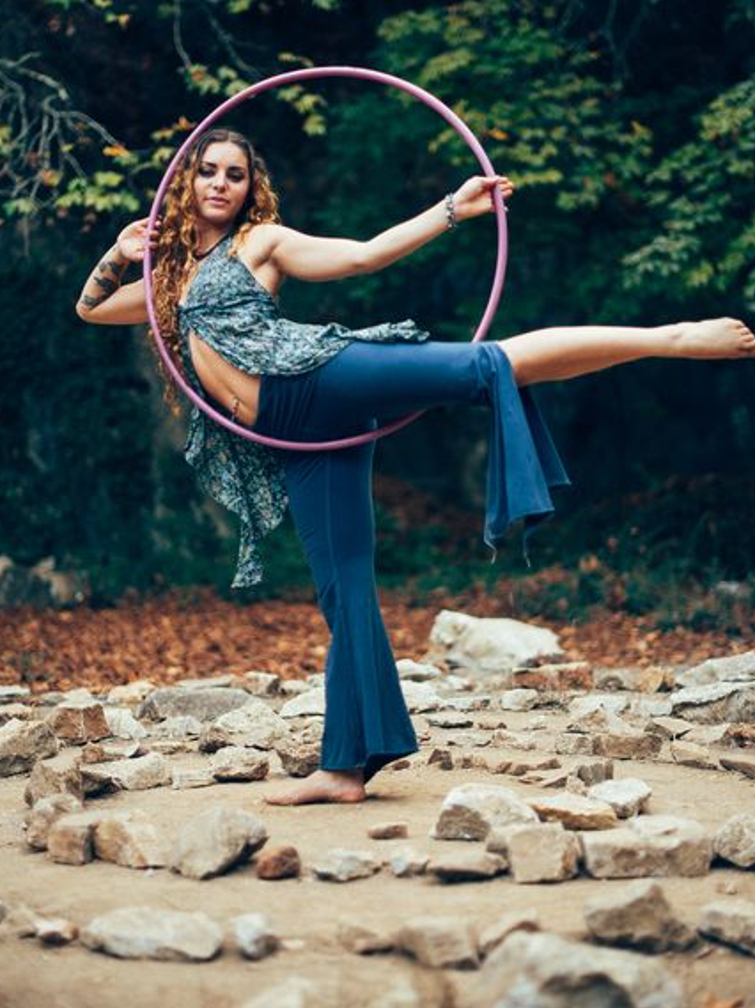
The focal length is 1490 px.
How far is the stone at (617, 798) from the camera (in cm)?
432.4
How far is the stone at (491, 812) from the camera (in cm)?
403.1
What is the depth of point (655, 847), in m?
3.727
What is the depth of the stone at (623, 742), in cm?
534.4
